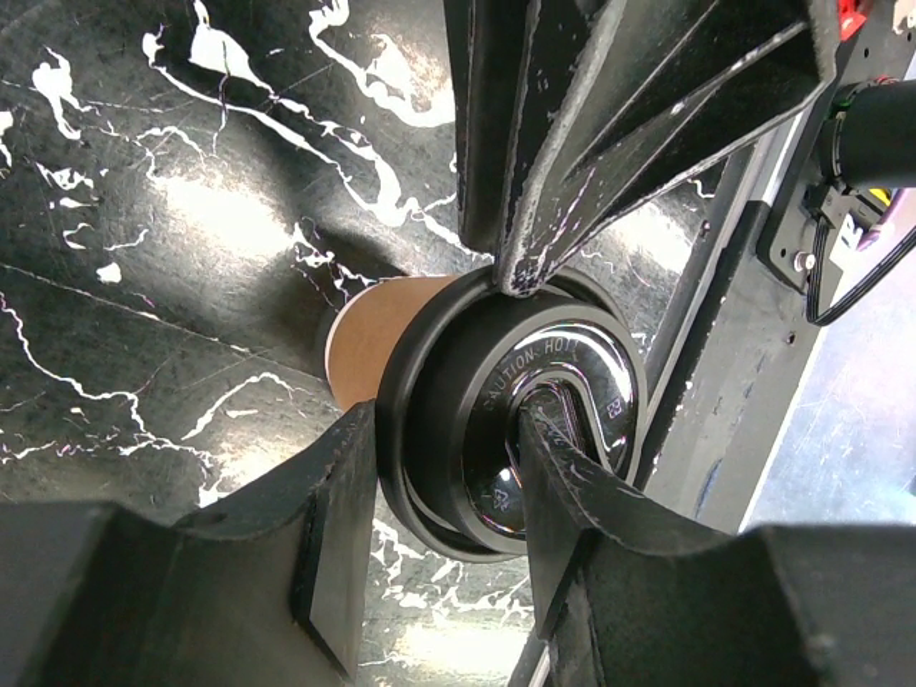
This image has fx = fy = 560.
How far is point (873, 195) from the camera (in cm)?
39.8
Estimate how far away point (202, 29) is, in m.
0.178
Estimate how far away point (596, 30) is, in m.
0.078
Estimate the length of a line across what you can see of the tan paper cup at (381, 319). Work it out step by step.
Physical span ≈ 5.0 cm
Opposite edges: (332, 392), (410, 277)
Span in pixels = √((410 − 332)² + (392 − 277)²) = 139 px
